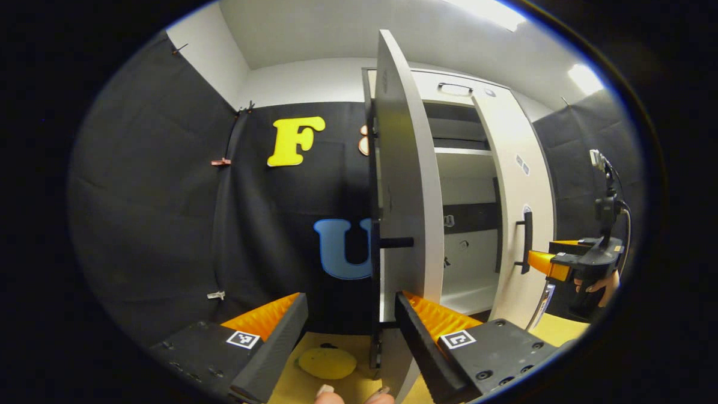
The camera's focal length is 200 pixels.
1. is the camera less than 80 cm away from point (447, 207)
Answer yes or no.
Yes.
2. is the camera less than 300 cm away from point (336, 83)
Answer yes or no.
Yes.
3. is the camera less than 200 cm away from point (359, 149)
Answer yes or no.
Yes.
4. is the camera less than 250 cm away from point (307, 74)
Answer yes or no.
Yes.
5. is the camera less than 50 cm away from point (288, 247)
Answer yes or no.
No.
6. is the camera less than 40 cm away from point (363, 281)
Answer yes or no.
No.
